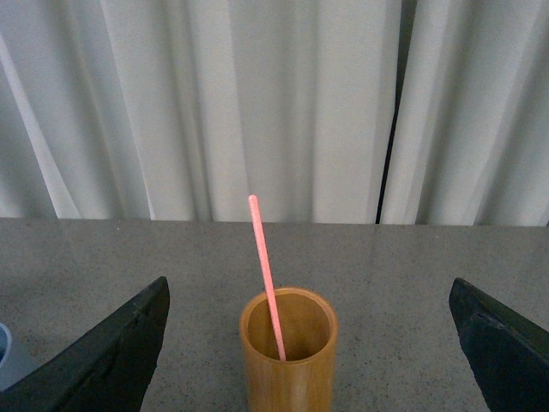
The depth of the spot at pixel (345, 215) is 653 mm.
In camera coordinates, the straight pink chopstick at pixel (267, 275) has a depth of 305 mm.
The depth of the white pleated curtain at pixel (258, 103) is 547 mm.
Straight-line distance, the straight pink chopstick at pixel (267, 275) to the white pleated curtain at pixel (258, 103): 334 mm.
